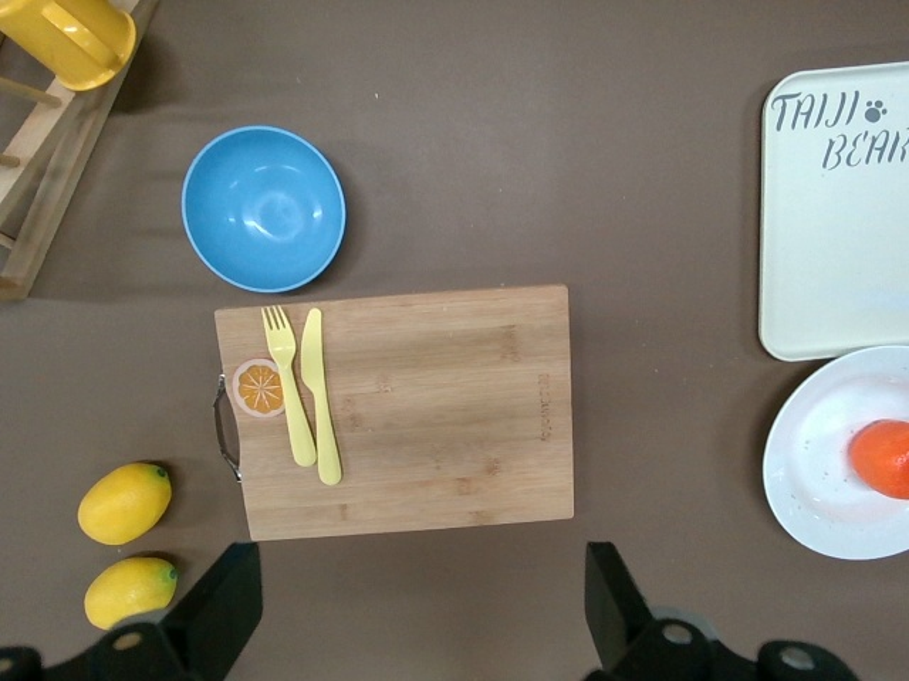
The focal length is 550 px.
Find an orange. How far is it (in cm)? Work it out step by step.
Pixel: (884, 457)
Opposite edges: (877, 422), (877, 491)
Span in pixels = 491 - 422 = 69 px
Physical span: about 6.8 cm
Distance from the camera = focal length * physical span / span in pixels = 550 * 6.8 / 69 = 54.2 cm
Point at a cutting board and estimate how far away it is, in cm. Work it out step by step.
Pixel: (399, 412)
Opposite edges: (237, 424), (570, 401)
Span in pixels = sqrt((570 - 237)^2 + (424 - 401)^2) = 334 px
Physical span: about 32.1 cm
Distance from the camera = focal length * physical span / span in pixels = 550 * 32.1 / 334 = 52.9 cm
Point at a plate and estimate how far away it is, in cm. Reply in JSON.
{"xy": [824, 484], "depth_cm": 56.9}
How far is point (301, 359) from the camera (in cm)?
51.4
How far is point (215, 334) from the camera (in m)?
0.525
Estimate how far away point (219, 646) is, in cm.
12.5
